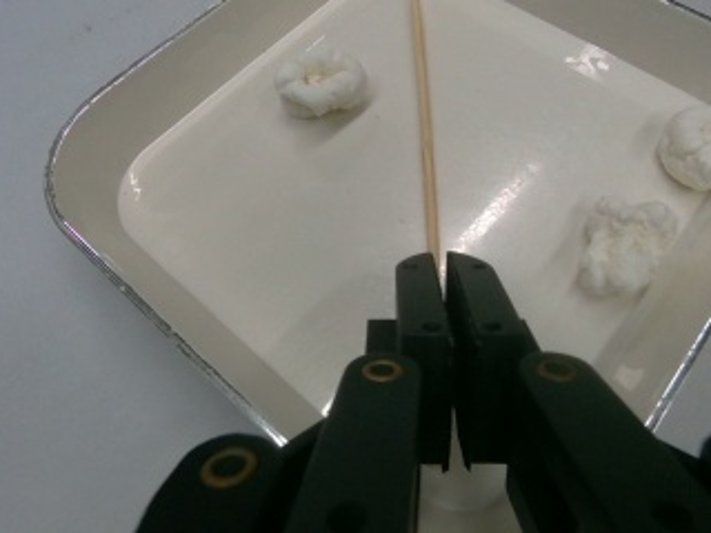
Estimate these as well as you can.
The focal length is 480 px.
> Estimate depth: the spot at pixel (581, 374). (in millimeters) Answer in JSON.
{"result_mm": 65}
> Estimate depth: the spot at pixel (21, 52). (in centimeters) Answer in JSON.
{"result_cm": 16.9}
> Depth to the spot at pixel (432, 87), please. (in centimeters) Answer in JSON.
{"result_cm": 14.4}
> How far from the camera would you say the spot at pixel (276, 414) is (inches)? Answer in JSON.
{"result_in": 4.2}
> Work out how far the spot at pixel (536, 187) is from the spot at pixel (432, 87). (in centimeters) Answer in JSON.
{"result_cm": 4.5}
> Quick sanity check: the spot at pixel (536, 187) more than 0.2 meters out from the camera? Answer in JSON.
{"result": false}
